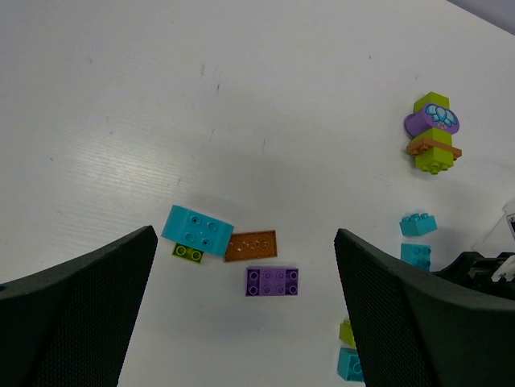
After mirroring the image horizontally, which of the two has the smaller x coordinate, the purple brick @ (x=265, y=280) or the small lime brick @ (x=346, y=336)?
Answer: the small lime brick
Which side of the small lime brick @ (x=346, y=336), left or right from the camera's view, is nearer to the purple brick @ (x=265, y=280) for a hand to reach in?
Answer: left
